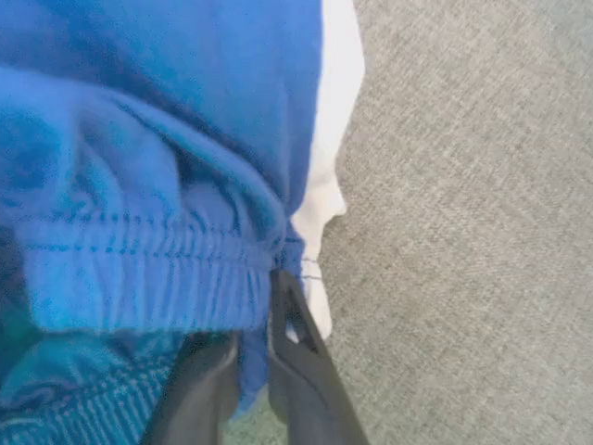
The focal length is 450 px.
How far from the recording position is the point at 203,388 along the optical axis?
0.234ft

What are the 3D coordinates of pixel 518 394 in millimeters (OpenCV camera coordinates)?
(55, 43, 114)

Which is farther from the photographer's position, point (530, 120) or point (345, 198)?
point (530, 120)

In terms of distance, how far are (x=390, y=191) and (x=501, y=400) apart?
0.059 metres

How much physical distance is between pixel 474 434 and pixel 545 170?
78 millimetres

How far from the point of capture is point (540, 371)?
117 mm

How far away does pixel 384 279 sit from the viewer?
116 mm

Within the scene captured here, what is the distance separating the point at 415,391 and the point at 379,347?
0.014m

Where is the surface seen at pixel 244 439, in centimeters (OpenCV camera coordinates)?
(-1.2, 4.9, 9.8)

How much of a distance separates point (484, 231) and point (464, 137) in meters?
0.028

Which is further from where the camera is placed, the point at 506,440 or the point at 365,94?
the point at 365,94

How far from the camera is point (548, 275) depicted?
4.95 inches

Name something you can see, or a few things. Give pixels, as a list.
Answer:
- gathered waistband (142,276)

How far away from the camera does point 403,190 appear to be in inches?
4.92

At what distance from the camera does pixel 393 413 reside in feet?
0.347

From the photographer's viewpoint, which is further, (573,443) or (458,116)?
(458,116)

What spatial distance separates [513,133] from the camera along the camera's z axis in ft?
0.455

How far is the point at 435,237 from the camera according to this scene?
122 millimetres
